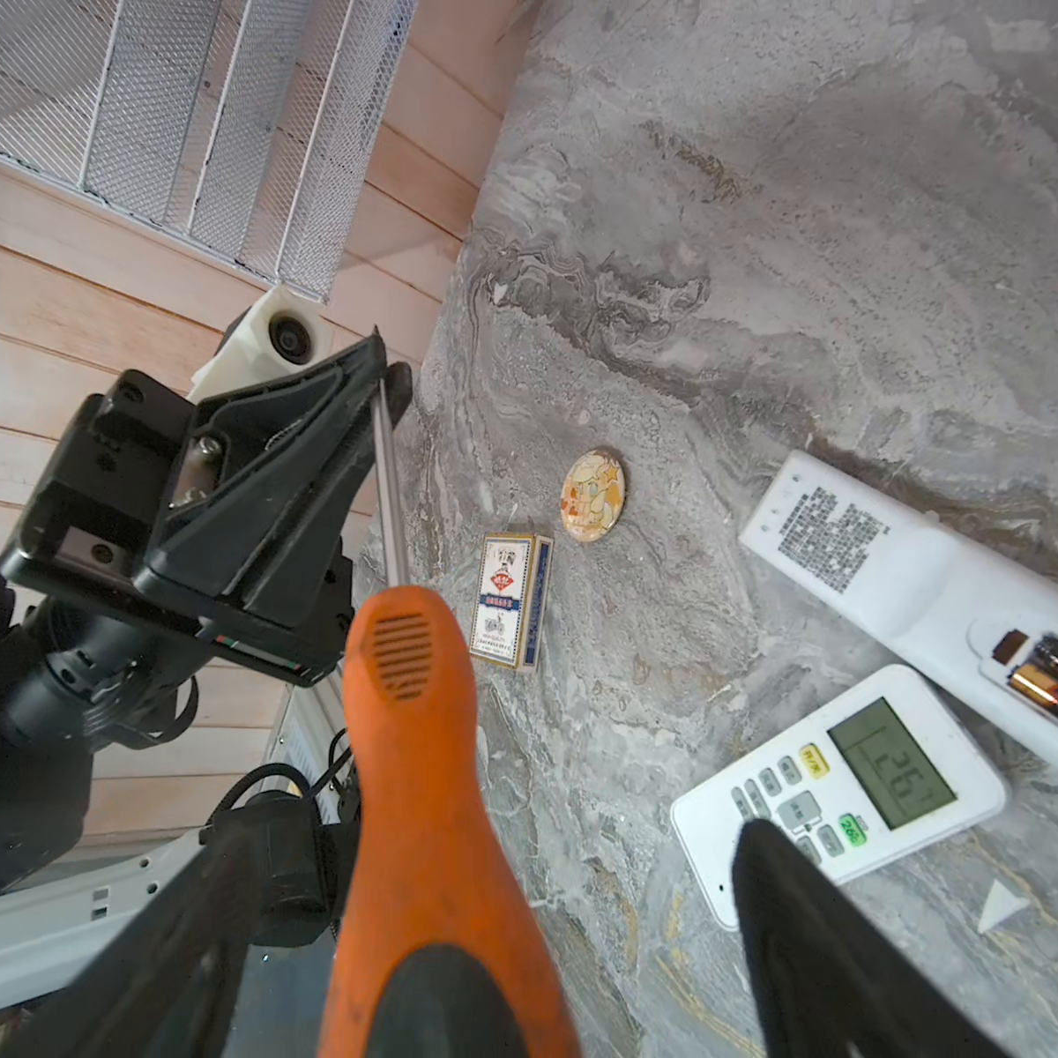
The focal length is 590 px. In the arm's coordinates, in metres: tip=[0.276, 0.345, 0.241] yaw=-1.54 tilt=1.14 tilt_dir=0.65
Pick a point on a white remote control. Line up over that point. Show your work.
White remote control: at (871, 780)
Spot straight below the gripper: (928, 800)
Gap right in the picture ~ -0.018 m
Gap up in the picture ~ 0.007 m
Picture right, in the arm's axes = (cos(yaw), sin(yaw)) = (cos(-1.54), sin(-1.54)) = (0.031, -1.000)
Picture up, in the arm's axes = (-sin(yaw), cos(yaw)) = (1.000, 0.031)
Move = gap right * picture right + gap up * picture up = -0.018 * (0.031, -1.000) + 0.007 * (1.000, 0.031) = (0.006, 0.018) m
Target = tip + move = (0.276, 0.345) + (0.006, 0.018) = (0.282, 0.363) m
Length of the move = sqrt(0.006**2 + 0.018**2) = 0.019 m
Lined up before the move (within 0.02 m)? 0.019 < 0.02, so yes
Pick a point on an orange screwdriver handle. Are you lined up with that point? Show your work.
Orange screwdriver handle: at (477, 979)
Spot straight below the gripper: (928, 800)
Gap right in the picture ~ 0.025 m (measured in the arm's xy plane; from this camera angle, the point appears left of the landing spot)
Gap up in the picture ~ -0.007 m
Picture right, in the arm's axes = (cos(yaw), sin(yaw)) = (cos(-1.54), sin(-1.54)) = (0.031, -1.000)
Picture up, in the arm's axes = (-sin(yaw), cos(yaw)) = (1.000, 0.031)
Move = gap right * picture right + gap up * picture up = 0.025 * (0.031, -1.000) + (-0.007) * (1.000, 0.031) = (-0.006, -0.025) m
Target = tip + move = (0.276, 0.345) + (-0.006, -0.025) = (0.270, 0.320) m
Length of the move = sqrt((-0.006)**2 + (-0.025)**2) = 0.026 m
Lined up (within 0.02 m)? 0.026 >= 0.02, so no
